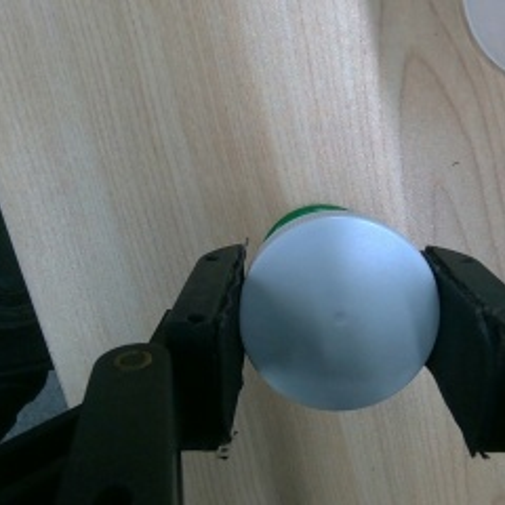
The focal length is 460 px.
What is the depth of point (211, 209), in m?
0.139
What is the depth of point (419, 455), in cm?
15.2
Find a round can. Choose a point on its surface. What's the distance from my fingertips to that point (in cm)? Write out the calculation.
Where the fingertips would meet: at (329, 287), depth ~ 11.2 cm
Round can: at (337, 312), depth ~ 8.6 cm
Ahead = object depth - fingertip depth = 8.6 - 11.2 = -2.6 cm
Right of the fingertips ~ -0.1 cm
Down from the fingertips ~ 0.3 cm
Distance = sqrt(ahead**2 + right**2 + down**2) = sqrt((-2.6)**2 + (-0.1)**2 + 0.3**2) = 2.6 cm
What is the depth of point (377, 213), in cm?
13.9
